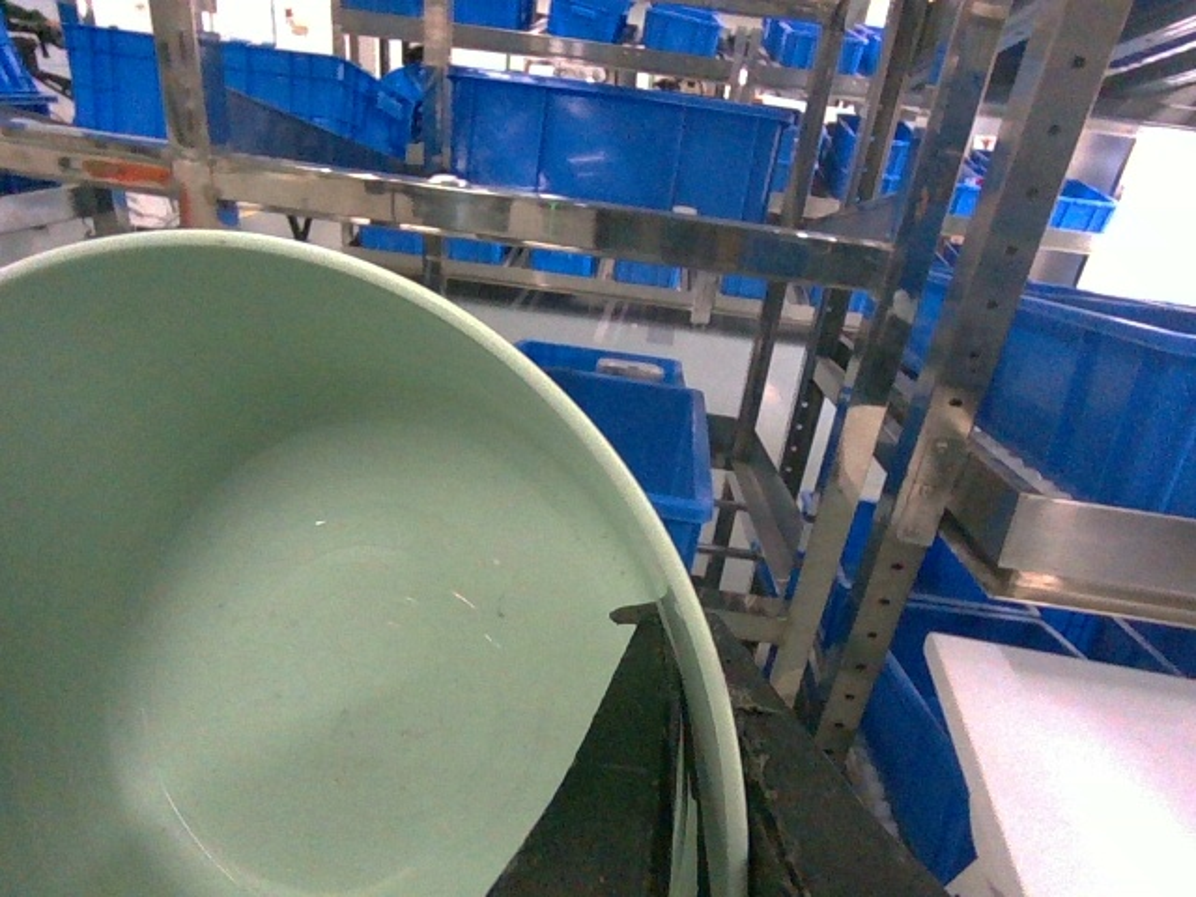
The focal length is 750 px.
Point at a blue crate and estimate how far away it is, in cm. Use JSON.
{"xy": [546, 135], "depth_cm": 100.1}
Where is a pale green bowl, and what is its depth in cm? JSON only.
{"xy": [322, 550], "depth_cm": 11.8}
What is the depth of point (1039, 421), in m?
0.788
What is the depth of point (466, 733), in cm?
11.3
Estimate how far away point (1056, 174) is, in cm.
64.2
